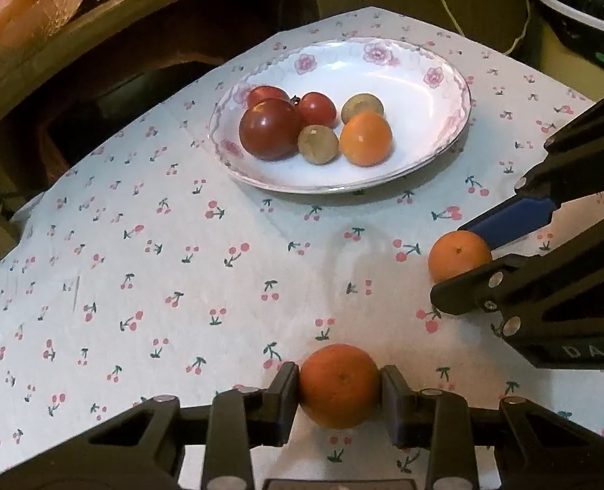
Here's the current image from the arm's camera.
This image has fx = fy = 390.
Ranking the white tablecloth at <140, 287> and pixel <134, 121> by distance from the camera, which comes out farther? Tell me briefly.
For the white tablecloth at <140, 287> versus pixel <134, 121>, the deeper object is pixel <134, 121>.
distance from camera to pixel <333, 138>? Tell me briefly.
The z-distance from the camera to pixel <333, 138> is 23.5 cm.
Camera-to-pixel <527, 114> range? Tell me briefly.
Pixel <527, 114> is at a depth of 24.6 cm.
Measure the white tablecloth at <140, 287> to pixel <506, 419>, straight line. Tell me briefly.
A straight line from the white tablecloth at <140, 287> to pixel <506, 419> would be 22.0 cm long.
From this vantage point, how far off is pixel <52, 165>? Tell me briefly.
From the viewpoint of this photo, pixel <52, 165> is 35.9 cm away.
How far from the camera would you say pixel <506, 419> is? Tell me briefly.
The camera is separated from pixel <506, 419> by 7.9 cm.
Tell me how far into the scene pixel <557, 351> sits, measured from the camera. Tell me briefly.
From the lens, pixel <557, 351> is about 8.5 cm away.
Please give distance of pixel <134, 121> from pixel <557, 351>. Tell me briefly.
The straight-line distance between pixel <134, 121> and pixel <557, 351> is 40.6 cm.
